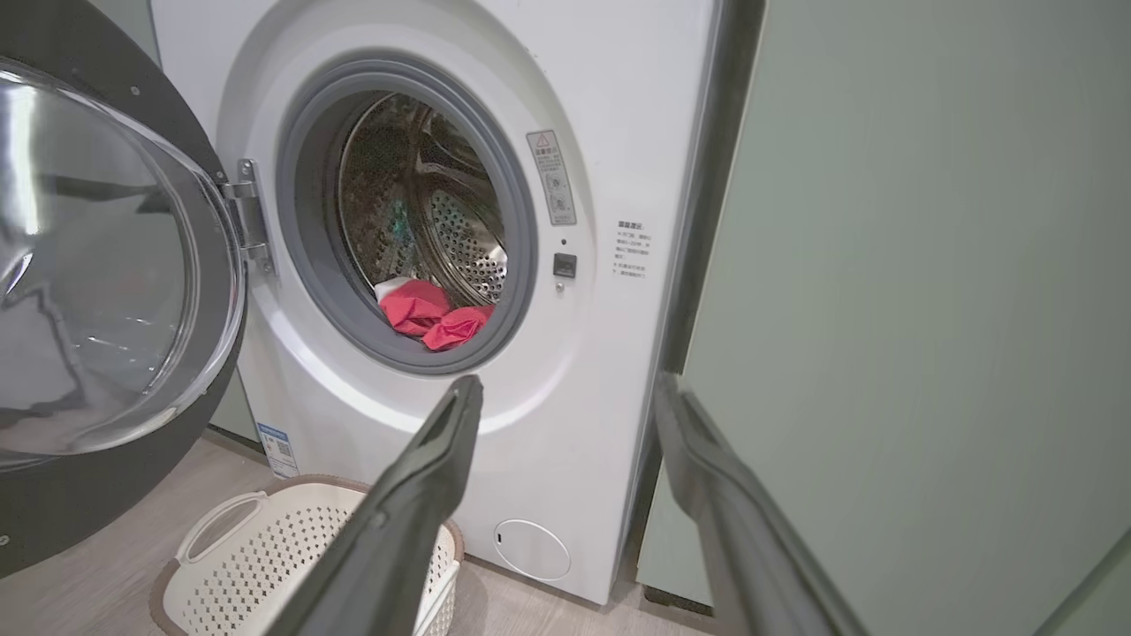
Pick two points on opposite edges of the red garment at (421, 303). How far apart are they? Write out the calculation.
True size ≈ 8.7 cm
Opposite edges: (390, 324), (442, 291)
Size in pixels = sqrt((442 - 390)^2 + (324 - 291)^2) = 62 px
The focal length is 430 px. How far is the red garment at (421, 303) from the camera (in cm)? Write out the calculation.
Distance from the camera = focal length * true size / size in pixels = 430 * 8.7 / 62 = 60.3 cm
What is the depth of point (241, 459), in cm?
85.9
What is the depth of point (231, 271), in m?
0.524
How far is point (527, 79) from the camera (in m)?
0.373
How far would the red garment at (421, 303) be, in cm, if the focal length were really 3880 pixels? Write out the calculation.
Distance from the camera = focal length * true size / size in pixels = 3880 * 8.7 / 62 = 544.5 cm
